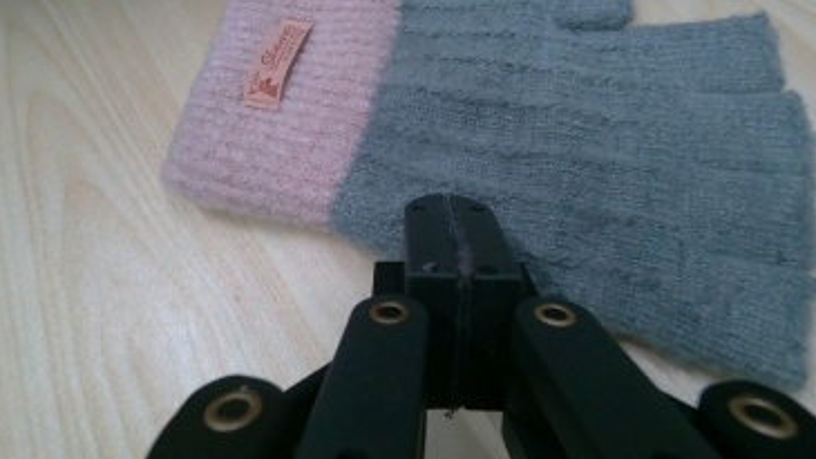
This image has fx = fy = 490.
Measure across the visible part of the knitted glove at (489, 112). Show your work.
True size ~ 15.9 cm
Edge pixels: (221, 26), (812, 217)
Size in the image = sqrt((812 - 221)**2 + (217 - 26)**2) = 621 px
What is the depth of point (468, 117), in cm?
11.3
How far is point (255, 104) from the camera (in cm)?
12.5
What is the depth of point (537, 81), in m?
0.114
